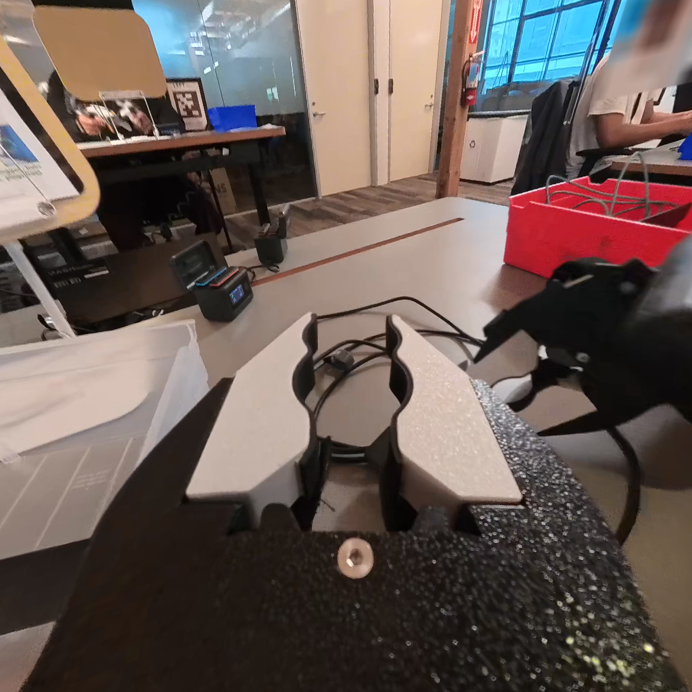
Depth to the point at (563, 274), please. Report lengths in centimetres. A rough figure will do. Leave out the unit. 20
Would the point at (375, 480) be farther from the viewpoint than the point at (337, 252)? no
Would you say the point at (406, 107) sits under 200 cm away from the camera? no
So how far is the point at (375, 480) from the point at (563, 274), in centimetres? A rough figure will do. Leave out the unit. 20
